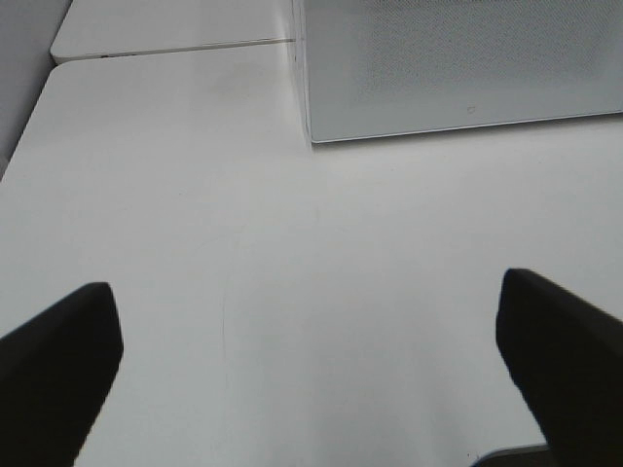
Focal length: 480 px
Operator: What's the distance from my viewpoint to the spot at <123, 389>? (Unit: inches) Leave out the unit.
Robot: 14.5
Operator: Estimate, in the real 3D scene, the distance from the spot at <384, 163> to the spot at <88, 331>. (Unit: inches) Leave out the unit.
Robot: 17.4
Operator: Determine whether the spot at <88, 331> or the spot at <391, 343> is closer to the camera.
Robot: spot at <88, 331>
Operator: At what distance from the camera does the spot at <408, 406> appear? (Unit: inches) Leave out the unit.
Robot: 13.7
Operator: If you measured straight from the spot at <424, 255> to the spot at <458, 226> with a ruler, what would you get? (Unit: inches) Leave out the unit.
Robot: 2.0
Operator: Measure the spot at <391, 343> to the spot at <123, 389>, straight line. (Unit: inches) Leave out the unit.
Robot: 8.2
